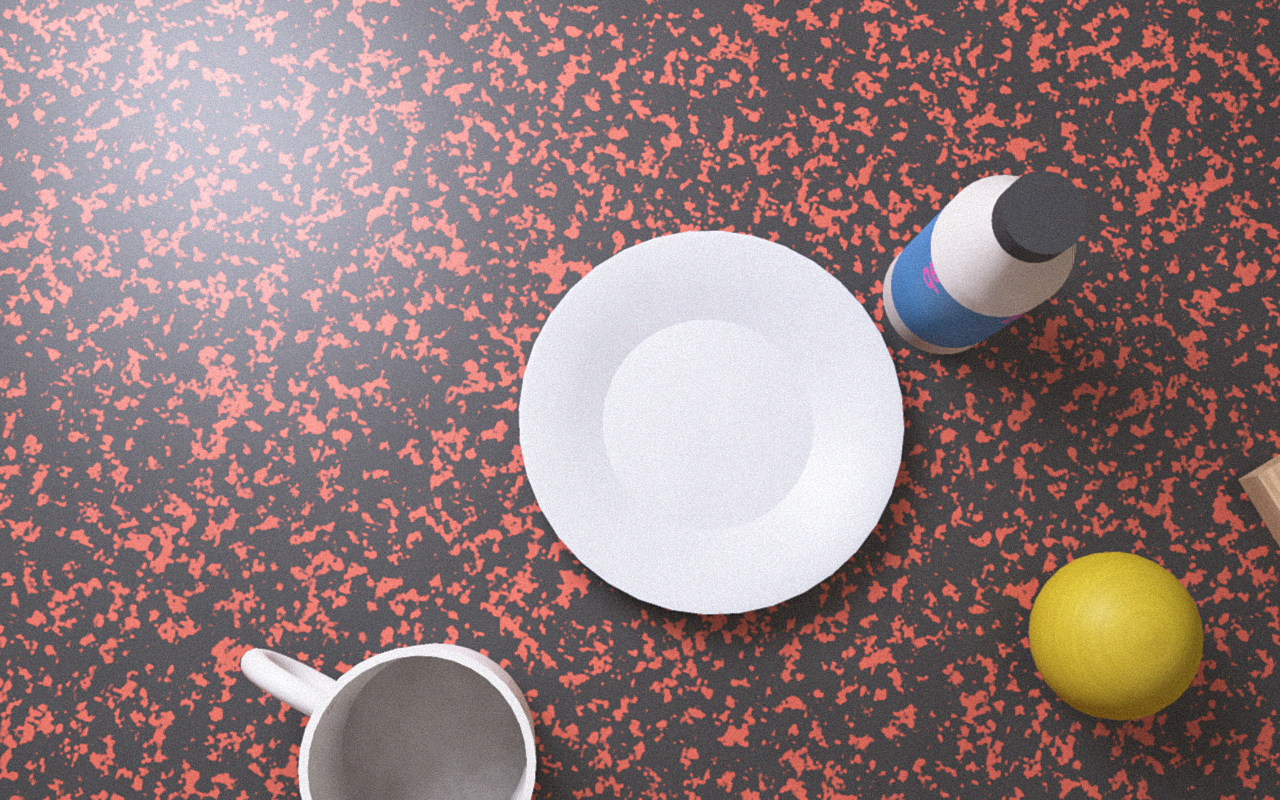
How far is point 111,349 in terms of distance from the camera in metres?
0.627

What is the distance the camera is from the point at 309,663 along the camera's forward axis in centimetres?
61.3

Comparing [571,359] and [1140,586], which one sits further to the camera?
[571,359]

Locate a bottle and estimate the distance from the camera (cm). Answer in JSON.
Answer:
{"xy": [985, 260], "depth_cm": 54.5}

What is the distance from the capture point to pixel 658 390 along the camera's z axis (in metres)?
0.636

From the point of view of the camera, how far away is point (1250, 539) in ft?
2.129

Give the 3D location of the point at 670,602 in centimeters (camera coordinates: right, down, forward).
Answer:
(1.2, 8.2, 60.8)

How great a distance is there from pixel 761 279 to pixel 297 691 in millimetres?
254

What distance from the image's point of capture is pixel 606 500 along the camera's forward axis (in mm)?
623

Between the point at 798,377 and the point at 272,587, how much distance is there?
0.773 feet

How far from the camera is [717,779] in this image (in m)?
0.618

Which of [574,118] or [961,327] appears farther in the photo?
[574,118]

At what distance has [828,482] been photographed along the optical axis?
24.81 inches

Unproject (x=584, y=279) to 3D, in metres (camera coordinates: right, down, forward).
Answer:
(-0.023, -0.050, 0.625)

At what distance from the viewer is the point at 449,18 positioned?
658mm

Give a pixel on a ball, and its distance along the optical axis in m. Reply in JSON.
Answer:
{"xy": [1116, 636], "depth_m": 0.573}

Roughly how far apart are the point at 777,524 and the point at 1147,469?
16.5cm

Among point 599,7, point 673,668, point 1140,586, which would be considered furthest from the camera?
point 599,7

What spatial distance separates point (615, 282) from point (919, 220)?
0.139 meters
